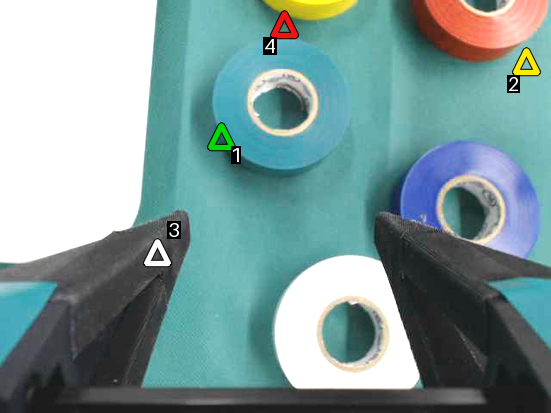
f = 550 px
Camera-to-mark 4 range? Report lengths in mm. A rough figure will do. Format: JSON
{"result_mm": 310}
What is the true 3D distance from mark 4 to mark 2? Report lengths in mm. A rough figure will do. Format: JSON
{"result_mm": 144}
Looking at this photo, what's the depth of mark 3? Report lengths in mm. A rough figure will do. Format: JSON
{"result_mm": 135}
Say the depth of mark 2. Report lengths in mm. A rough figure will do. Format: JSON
{"result_mm": 320}
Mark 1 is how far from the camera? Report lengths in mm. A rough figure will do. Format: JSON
{"result_mm": 279}
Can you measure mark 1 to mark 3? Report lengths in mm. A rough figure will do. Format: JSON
{"result_mm": 151}
